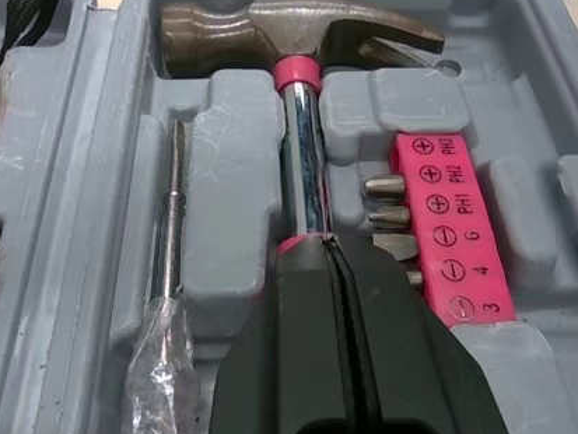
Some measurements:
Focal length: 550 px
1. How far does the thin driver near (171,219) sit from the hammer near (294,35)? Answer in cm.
Approx. 6.0 cm
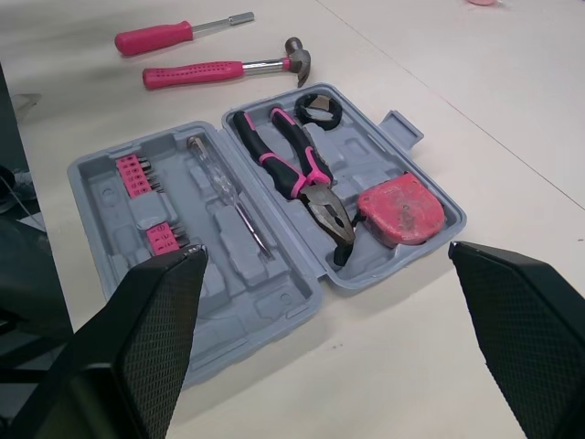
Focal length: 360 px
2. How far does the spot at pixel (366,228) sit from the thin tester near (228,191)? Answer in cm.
Approx. 11.0 cm
